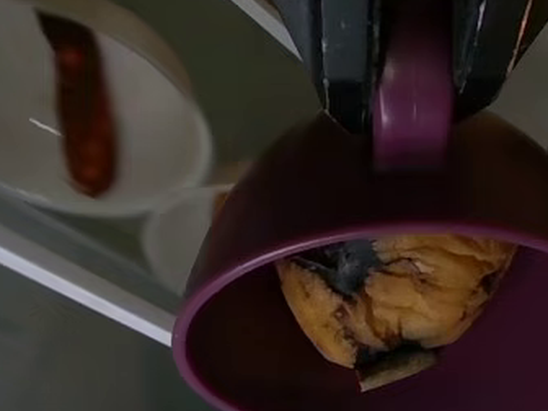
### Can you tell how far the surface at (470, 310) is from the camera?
around 5.2 in

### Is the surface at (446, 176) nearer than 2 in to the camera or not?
no

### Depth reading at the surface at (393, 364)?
around 5.4 in

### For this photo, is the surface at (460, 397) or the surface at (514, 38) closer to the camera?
the surface at (514, 38)

